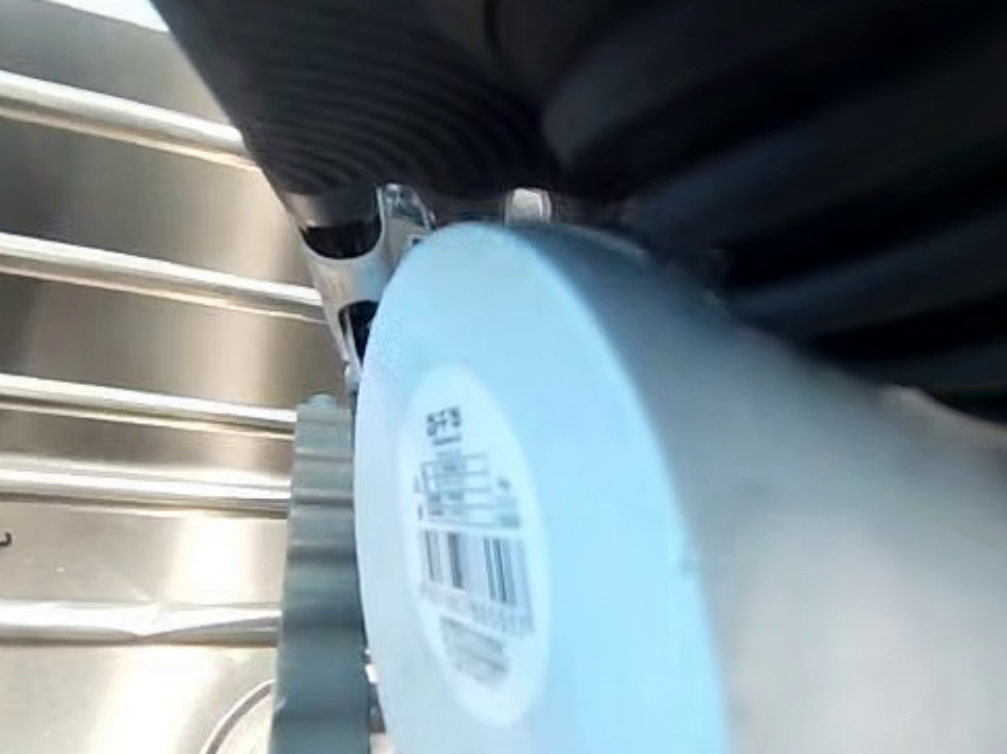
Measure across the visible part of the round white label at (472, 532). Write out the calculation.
Actual size ≈ 3.7 cm
Edges: (452, 366), (497, 723)
Apparent size = √((497 - 452)² + (723 - 366)²) = 360 px
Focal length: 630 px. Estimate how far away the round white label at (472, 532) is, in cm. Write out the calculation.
Distance = focal length · actual size / apparent size = 630 · 3.7 / 360 = 6.5 cm
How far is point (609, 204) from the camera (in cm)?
6.5
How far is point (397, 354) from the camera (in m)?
0.077
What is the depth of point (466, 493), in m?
0.066
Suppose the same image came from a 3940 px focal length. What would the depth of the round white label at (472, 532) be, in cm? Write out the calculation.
Distance = focal length · actual size / apparent size = 3940 · 3.7 / 360 = 40.5 cm
